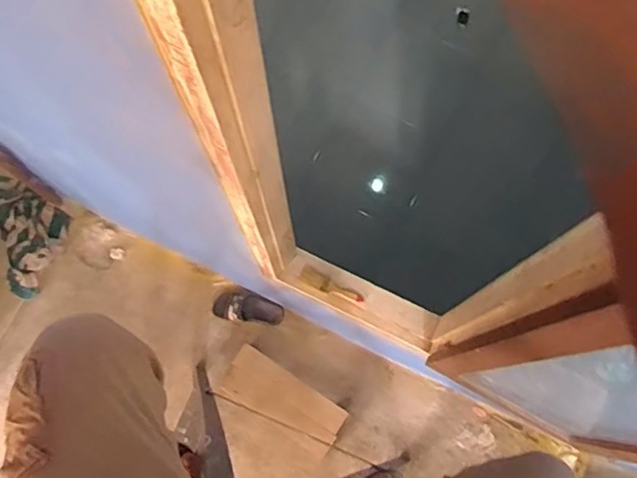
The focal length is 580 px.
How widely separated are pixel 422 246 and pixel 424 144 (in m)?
0.44

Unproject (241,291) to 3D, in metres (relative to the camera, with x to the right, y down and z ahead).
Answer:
(-0.286, 0.194, 2.172)

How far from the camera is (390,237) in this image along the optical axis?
2.66 meters

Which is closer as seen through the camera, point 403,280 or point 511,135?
point 511,135

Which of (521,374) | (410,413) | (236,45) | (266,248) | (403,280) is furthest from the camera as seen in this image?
(403,280)

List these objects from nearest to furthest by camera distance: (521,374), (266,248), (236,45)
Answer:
1. (236,45)
2. (266,248)
3. (521,374)

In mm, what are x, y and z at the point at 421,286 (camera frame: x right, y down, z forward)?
(456, 211, 2564)

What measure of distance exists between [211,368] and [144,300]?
35.9cm

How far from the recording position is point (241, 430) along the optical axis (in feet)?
6.86

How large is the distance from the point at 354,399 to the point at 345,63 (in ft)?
4.82

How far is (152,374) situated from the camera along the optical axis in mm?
760

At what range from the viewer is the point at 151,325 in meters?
2.17

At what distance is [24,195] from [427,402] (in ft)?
5.40

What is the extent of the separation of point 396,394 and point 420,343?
2.238 ft

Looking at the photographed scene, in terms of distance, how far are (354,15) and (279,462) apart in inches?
72.97

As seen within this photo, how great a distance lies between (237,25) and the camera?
0.62 metres

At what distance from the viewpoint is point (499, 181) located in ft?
7.47

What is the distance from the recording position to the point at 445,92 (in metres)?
2.40

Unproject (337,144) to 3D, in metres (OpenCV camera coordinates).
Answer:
(0.091, -0.441, 2.715)

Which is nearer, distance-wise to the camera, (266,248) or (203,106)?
(203,106)

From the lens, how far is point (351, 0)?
251.3 cm

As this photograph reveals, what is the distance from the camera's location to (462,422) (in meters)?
2.03
